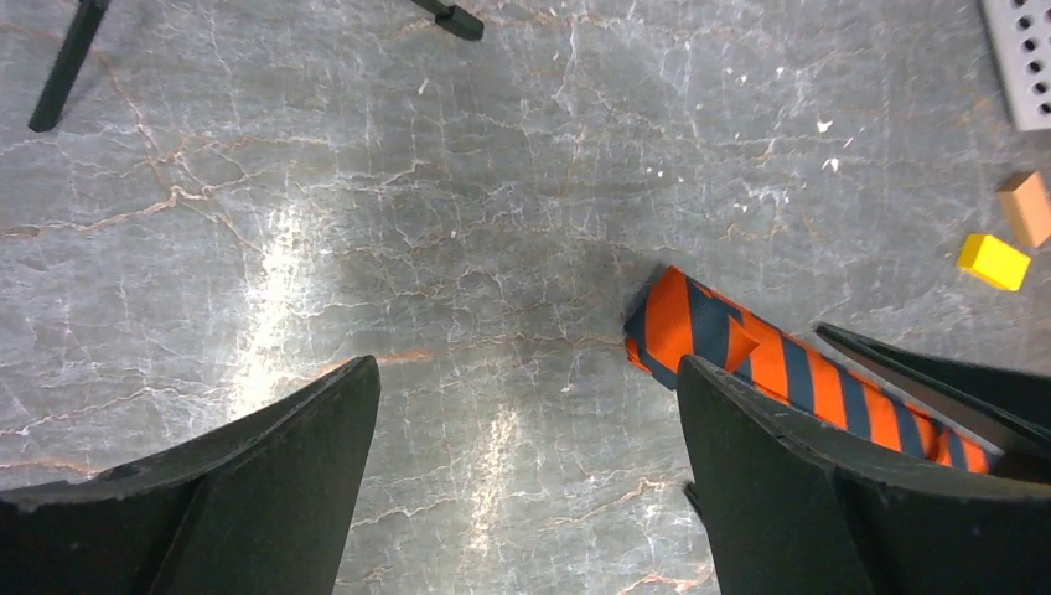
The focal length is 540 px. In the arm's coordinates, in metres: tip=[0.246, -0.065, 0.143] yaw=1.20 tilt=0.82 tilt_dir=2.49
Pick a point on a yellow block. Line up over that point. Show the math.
Yellow block: at (990, 259)
Where the gripper would land: (455, 309)
Gap right in the picture: about 0.372 m
Gap up in the picture: about 0.021 m
Picture right, in the arm's axes = (cos(yaw), sin(yaw)) = (cos(1.20), sin(1.20)) = (0.362, 0.932)
Picture up, in the arm's axes = (-sin(yaw), cos(yaw)) = (-0.932, 0.362)
Move = gap right * picture right + gap up * picture up = 0.372 * (0.362, 0.932) + 0.021 * (-0.932, 0.362) = (0.115, 0.354) m
New position = tip + move = (0.246, -0.065) + (0.115, 0.354) = (0.361, 0.289) m
Distance to move = sqrt(0.115^2 + 0.354^2) = 0.372 m
Lined up before moving (within 0.02 m)? 0.372 >= 0.02, so no
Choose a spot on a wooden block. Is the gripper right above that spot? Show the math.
Wooden block: at (1023, 195)
Where the gripper would land: (455, 309)
Gap right in the picture: about 0.395 m
Gap up in the picture: about 0.067 m
Picture right, in the arm's axes = (cos(yaw), sin(yaw)) = (cos(1.20), sin(1.20)) = (0.362, 0.932)
Picture up, in the arm's axes = (-sin(yaw), cos(yaw)) = (-0.932, 0.362)
Move = gap right * picture right + gap up * picture up = 0.395 * (0.362, 0.932) + 0.067 * (-0.932, 0.362) = (0.081, 0.392) m
New position = tip + move = (0.246, -0.065) + (0.081, 0.392) = (0.327, 0.327) m
Distance to move = sqrt(0.081^2 + 0.392^2) = 0.400 m
Lined up (within 0.02 m)? 0.400 >= 0.02, so no
